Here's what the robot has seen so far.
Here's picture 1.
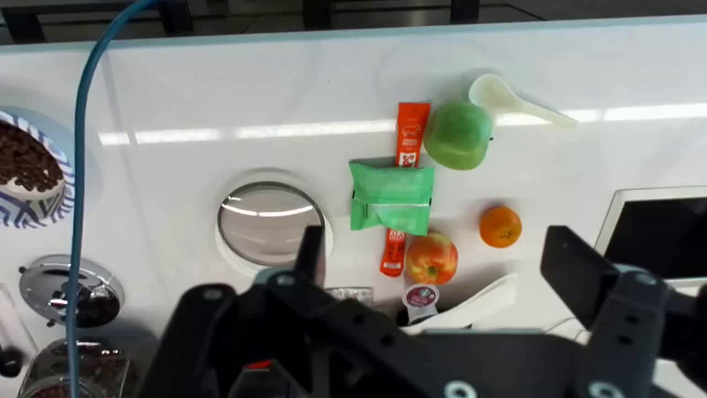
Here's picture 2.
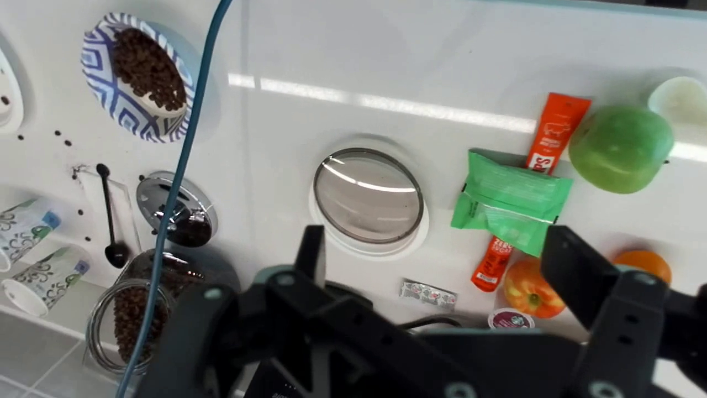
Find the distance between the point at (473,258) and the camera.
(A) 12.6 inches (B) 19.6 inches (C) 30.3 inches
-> B
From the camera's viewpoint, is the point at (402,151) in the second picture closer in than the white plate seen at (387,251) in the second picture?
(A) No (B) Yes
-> B
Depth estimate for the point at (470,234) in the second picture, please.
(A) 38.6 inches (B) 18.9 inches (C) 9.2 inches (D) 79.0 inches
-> B
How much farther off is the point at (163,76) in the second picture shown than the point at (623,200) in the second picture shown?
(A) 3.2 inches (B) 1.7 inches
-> A
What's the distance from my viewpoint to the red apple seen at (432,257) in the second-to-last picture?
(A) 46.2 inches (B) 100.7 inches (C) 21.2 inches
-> C
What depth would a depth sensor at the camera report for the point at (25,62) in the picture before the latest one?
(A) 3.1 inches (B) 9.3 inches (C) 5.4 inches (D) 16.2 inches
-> D
